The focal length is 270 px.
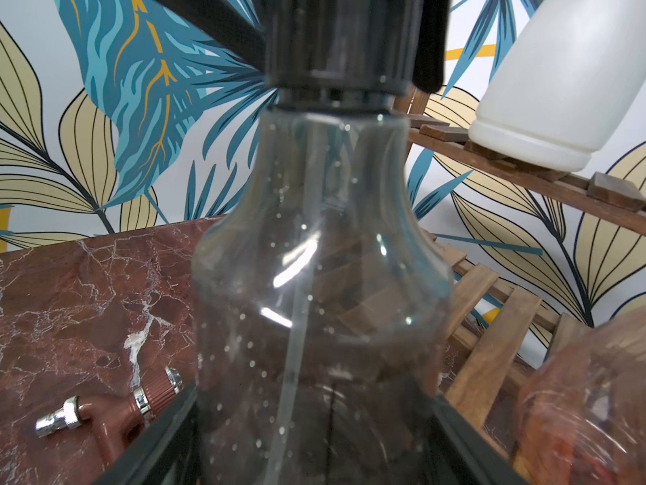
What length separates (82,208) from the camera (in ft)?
1.467

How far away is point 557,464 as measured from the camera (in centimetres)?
16.0

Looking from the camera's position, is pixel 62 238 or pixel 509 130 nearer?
pixel 509 130

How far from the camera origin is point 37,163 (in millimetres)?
378

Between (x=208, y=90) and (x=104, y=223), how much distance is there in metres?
0.302

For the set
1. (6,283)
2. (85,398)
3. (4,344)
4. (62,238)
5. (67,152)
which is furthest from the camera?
(62,238)

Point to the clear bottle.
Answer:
(321, 251)

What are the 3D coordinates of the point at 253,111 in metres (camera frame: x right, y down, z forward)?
(-0.152, -0.263, 0.572)

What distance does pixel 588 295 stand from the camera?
0.407 meters

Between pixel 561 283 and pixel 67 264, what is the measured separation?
2.348 ft

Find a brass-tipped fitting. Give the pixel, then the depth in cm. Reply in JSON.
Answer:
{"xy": [106, 411], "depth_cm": 22.7}

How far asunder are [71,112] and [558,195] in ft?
1.915

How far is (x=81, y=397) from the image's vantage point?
234mm

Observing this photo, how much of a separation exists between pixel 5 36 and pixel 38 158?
14.3 cm

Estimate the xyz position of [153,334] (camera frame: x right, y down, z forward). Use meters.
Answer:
(-0.205, 0.104, 0.318)

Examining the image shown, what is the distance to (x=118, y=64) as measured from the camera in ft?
1.268

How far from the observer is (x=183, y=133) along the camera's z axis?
498mm

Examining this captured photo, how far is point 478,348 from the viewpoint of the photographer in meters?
0.219

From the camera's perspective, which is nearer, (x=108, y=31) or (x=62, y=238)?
(x=108, y=31)
